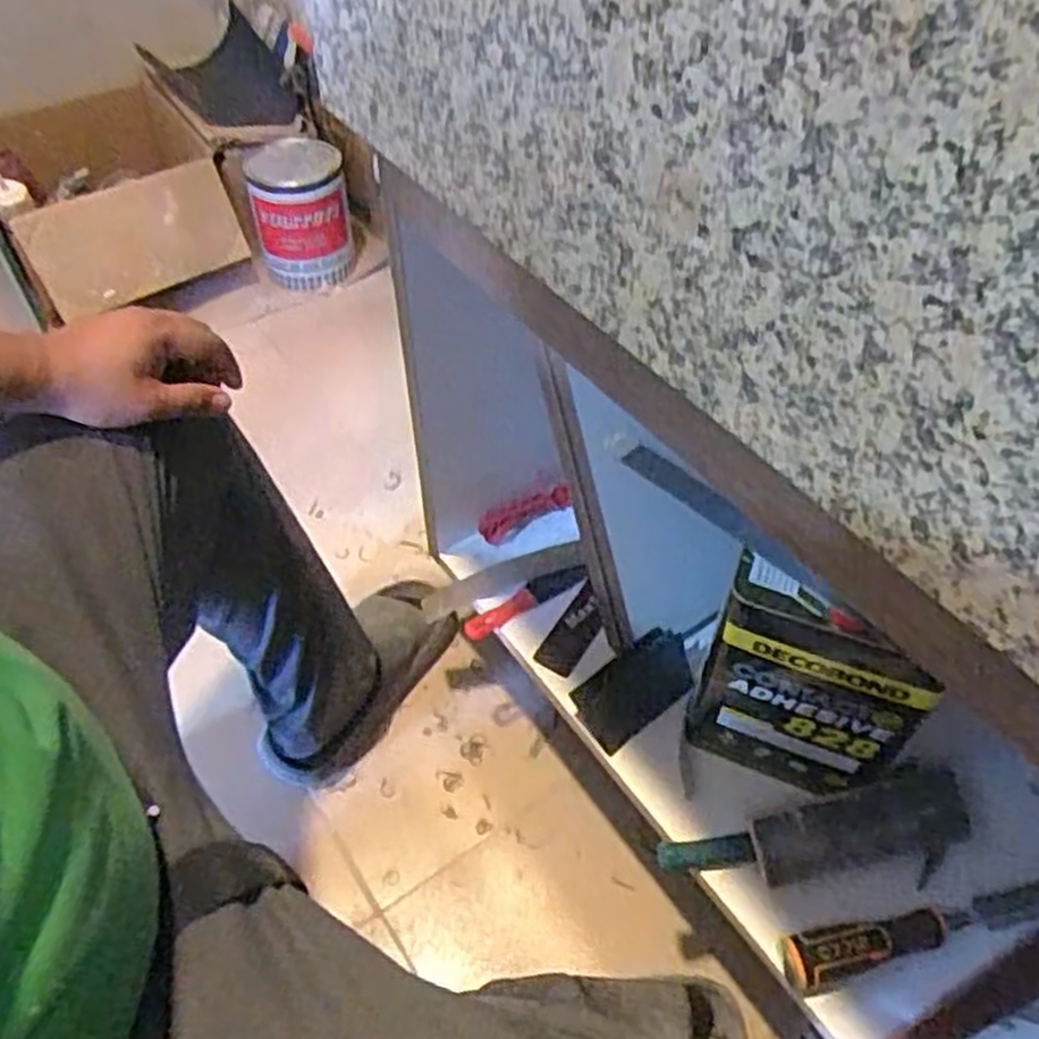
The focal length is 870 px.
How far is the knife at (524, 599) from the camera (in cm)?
91.9
